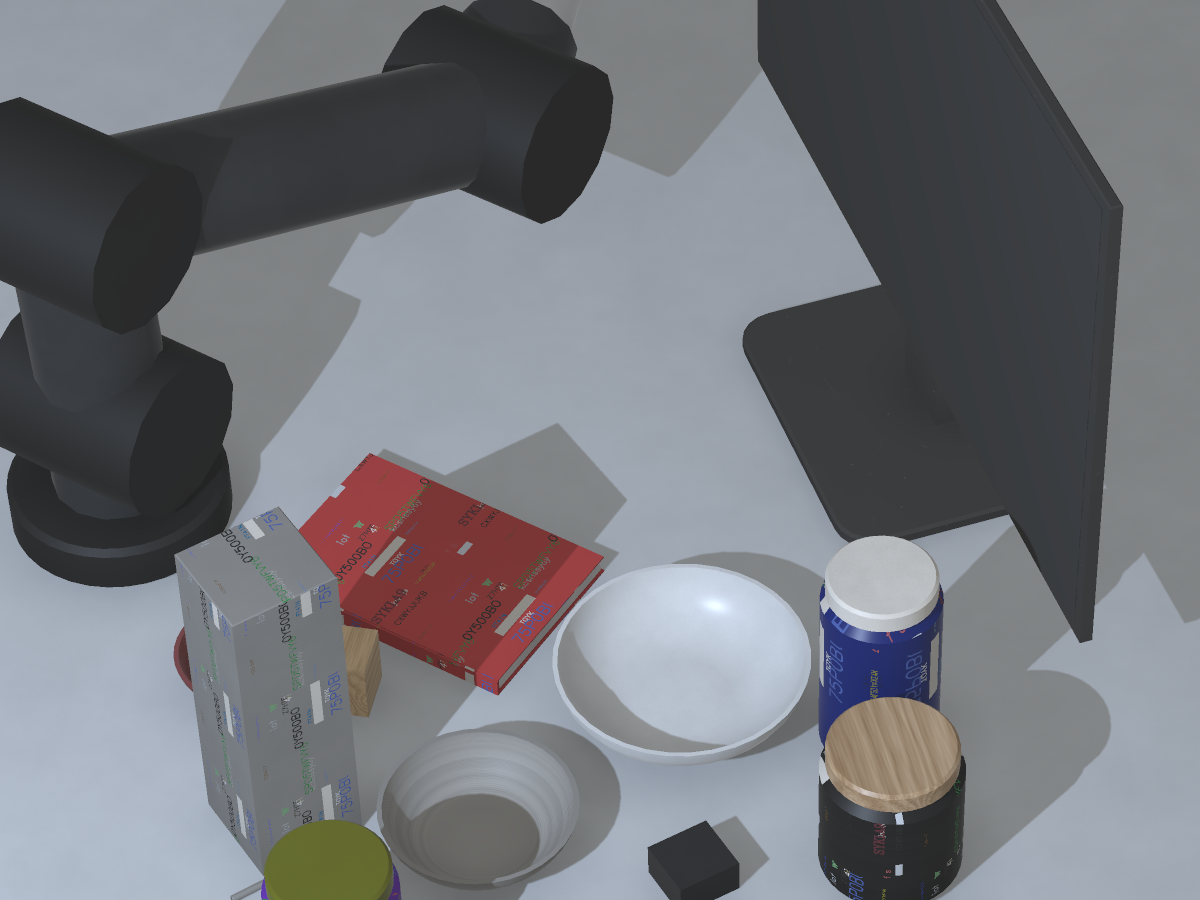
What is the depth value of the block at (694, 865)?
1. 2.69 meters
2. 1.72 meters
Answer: 1. 2.69 meters
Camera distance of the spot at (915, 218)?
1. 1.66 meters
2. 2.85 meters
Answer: 2. 2.85 meters
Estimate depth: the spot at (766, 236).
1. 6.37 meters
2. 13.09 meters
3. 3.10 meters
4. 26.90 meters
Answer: 3. 3.10 meters
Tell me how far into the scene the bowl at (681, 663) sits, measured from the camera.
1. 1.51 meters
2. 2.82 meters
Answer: 2. 2.82 meters
